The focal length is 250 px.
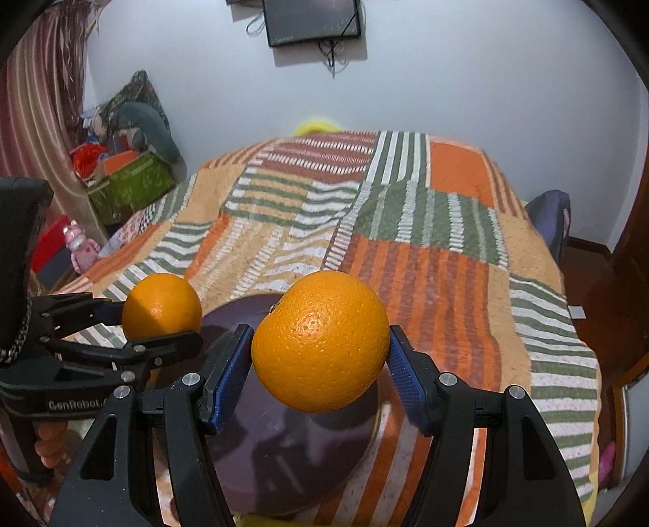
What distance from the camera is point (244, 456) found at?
14.3 cm

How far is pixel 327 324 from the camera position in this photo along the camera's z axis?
0.295 ft

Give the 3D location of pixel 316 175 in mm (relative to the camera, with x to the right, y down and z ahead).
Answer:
(-1, -151, 389)

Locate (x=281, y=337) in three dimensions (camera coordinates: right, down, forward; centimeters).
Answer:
(-1.4, 2.6, 9.1)

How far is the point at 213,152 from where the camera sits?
1.249 metres

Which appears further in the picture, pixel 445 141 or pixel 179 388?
pixel 445 141

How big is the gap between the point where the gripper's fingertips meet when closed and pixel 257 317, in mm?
111

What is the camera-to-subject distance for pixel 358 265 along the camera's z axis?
0.273 meters

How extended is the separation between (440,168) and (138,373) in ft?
1.505

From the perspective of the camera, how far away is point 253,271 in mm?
300

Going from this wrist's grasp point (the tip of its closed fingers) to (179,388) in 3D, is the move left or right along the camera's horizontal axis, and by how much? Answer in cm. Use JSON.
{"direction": "left", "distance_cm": 4.6}

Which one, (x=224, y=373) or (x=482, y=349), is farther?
(x=482, y=349)

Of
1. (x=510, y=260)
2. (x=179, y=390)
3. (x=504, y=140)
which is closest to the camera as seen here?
(x=179, y=390)

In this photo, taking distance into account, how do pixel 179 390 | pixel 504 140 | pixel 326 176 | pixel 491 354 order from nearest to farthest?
pixel 179 390, pixel 491 354, pixel 326 176, pixel 504 140

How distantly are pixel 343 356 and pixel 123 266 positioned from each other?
16.01 inches

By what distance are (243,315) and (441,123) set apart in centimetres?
114.0

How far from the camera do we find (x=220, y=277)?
282 mm

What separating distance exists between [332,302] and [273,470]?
140 mm

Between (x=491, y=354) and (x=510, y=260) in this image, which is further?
(x=510, y=260)

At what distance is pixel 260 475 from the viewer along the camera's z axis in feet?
0.427

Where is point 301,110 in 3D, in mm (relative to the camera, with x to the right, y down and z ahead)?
(-73, -744, 1006)

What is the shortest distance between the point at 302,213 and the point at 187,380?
30.5cm

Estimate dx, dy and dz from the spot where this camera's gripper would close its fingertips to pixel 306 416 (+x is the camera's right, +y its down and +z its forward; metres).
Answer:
(-0.009, 0.074, 0.034)

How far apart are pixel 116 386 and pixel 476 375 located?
0.762 feet

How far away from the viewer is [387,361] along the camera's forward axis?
0.102 m

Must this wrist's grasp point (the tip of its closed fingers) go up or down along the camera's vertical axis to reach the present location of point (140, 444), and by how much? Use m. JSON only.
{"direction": "down", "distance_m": 0.017}

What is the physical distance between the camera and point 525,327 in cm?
19.6
